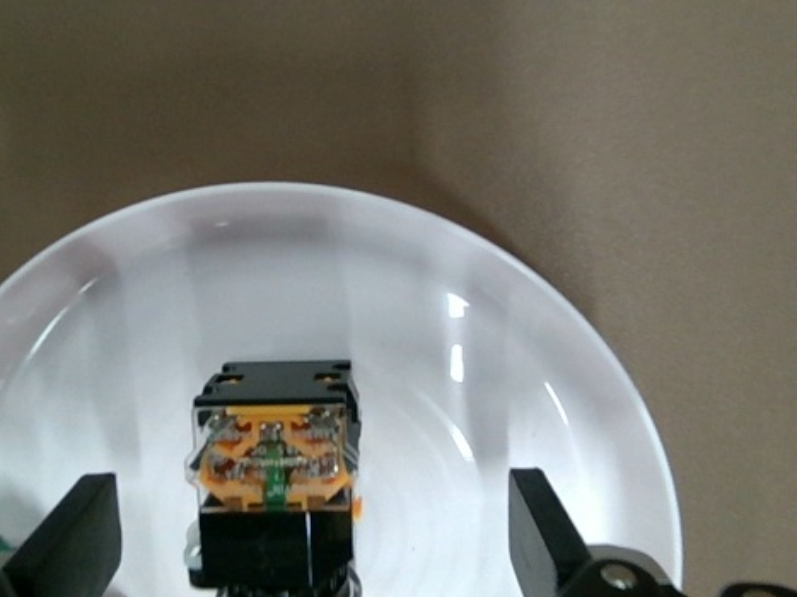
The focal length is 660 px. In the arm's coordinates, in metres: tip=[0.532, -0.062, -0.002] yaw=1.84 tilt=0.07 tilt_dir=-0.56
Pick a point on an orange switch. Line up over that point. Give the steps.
Orange switch: pixel (277, 468)
Spot straight below the gripper: (313, 481)
Offset right in the picture ≈ -0.004 m
Offset up in the picture ≈ 0.021 m
Picture right, in the arm's axes = (cos(yaw), sin(yaw)) = (cos(1.84), sin(1.84)) = (-0.266, 0.964)
Picture up, in the arm's axes = (-sin(yaw), cos(yaw)) = (-0.964, -0.266)
Move = offset right × picture right + offset up × picture up = -0.004 × (-0.266, 0.964) + 0.021 × (-0.964, -0.266) = (-0.019, -0.009) m
New position = tip + move = (0.532, -0.062) + (-0.019, -0.009) = (0.513, -0.071) m
Distance to move = √((-0.019)² + (-0.009)²) = 0.021 m
Lined up already (within 0.02 m)? 0.021 ≥ 0.02, so no
